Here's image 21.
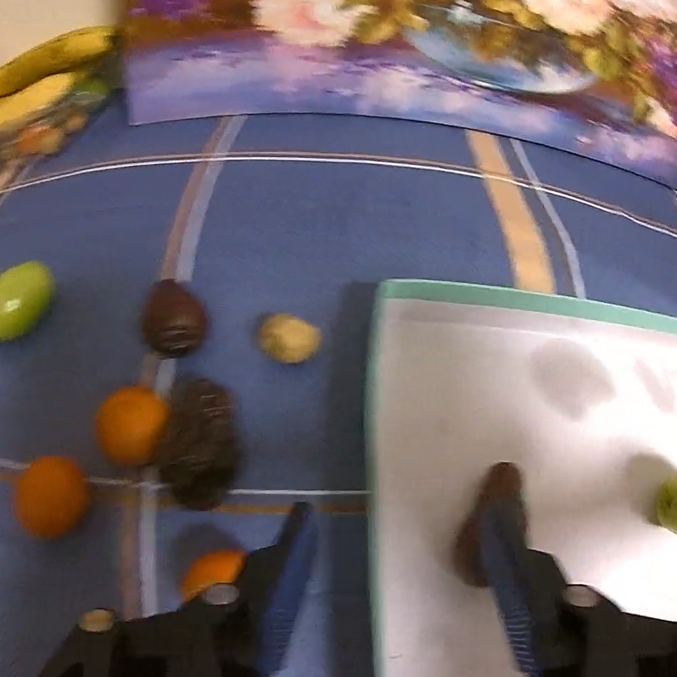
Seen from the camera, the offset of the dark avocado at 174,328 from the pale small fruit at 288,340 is 53 millimeters left, 6 millimeters up and 13 millimeters back.
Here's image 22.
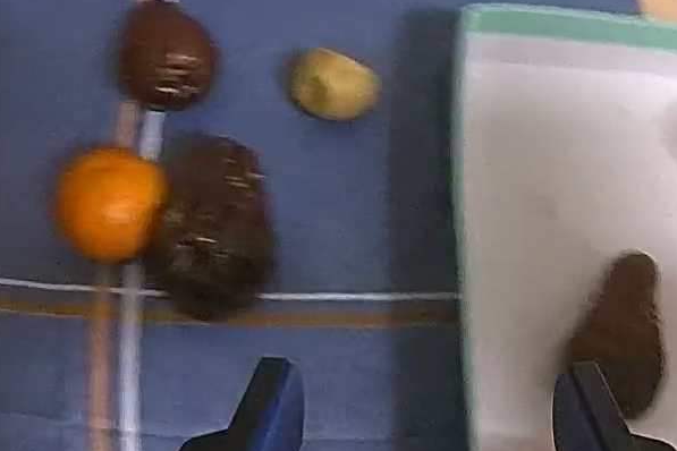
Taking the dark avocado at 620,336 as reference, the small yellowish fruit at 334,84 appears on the left side in the photo.
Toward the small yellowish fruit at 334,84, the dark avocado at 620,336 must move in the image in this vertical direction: up.
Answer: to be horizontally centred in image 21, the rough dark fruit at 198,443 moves right.
